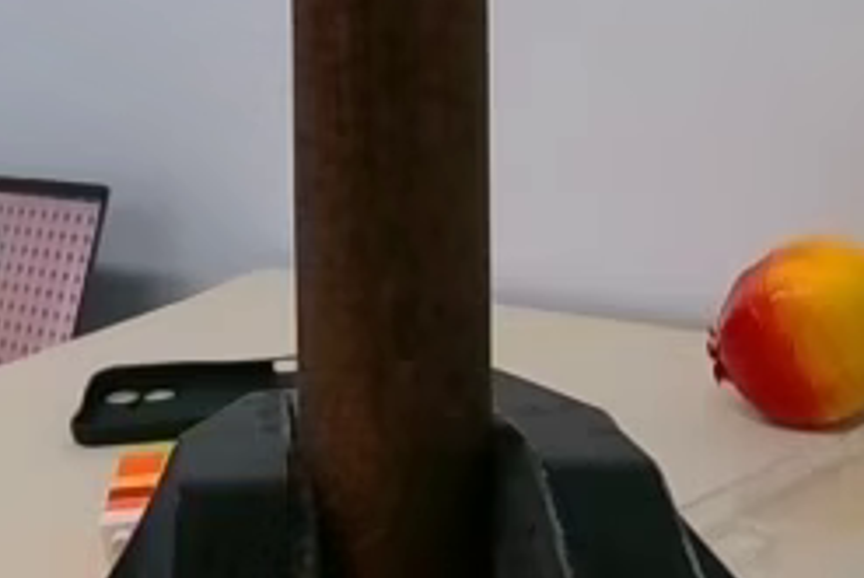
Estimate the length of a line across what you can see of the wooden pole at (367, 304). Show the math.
Physical size ≈ 1.1 cm
Edges: (298, 305), (487, 303)
Apparent size = √((487 − 298)² + (305 − 303)²) = 189 px
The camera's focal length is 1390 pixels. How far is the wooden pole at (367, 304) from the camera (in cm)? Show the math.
Distance from the camera = focal length × physical size / apparent size = 1390 × 1.1 / 189 = 8.1 cm
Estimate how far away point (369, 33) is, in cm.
7.9
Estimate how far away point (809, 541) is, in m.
0.434
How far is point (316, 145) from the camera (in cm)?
8.1
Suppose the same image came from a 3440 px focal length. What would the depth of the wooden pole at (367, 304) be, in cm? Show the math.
Distance from the camera = focal length × physical size / apparent size = 3440 × 1.1 / 189 = 20.0 cm
